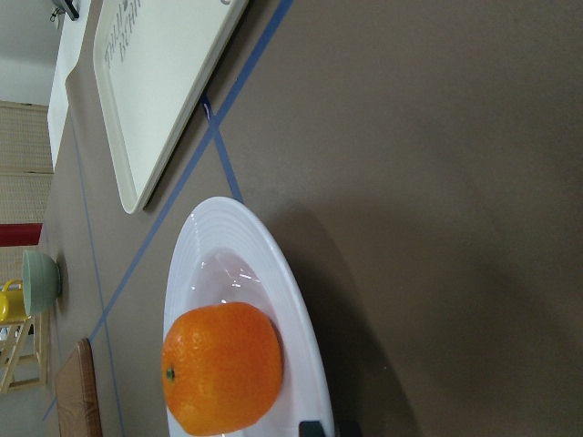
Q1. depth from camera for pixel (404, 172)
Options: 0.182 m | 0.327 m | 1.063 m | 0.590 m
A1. 0.182 m

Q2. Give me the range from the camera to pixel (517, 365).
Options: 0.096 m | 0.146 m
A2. 0.146 m

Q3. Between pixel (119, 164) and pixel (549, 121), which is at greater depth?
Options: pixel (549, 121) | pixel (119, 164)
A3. pixel (119, 164)

